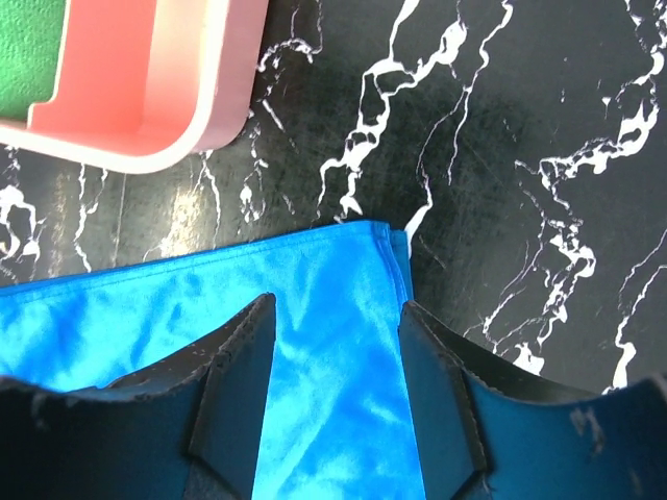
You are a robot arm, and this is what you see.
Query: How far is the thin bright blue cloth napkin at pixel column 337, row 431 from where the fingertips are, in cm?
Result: 13.6
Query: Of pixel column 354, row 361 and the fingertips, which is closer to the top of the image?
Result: the fingertips
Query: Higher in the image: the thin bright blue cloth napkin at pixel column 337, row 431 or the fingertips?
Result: the fingertips
